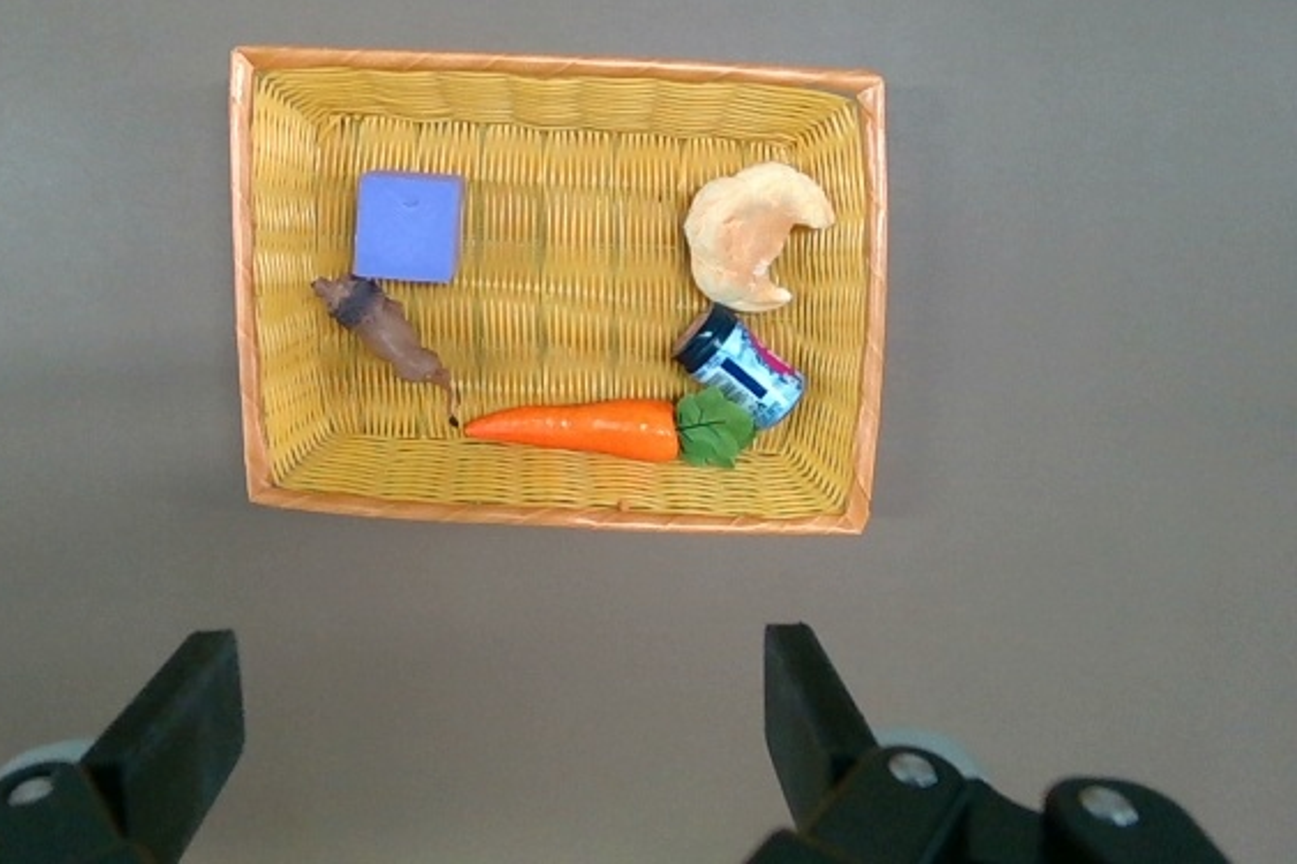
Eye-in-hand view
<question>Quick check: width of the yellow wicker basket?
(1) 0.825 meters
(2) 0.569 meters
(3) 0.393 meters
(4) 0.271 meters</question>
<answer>3</answer>
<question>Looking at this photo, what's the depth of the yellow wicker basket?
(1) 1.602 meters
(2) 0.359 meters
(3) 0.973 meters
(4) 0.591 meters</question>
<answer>4</answer>
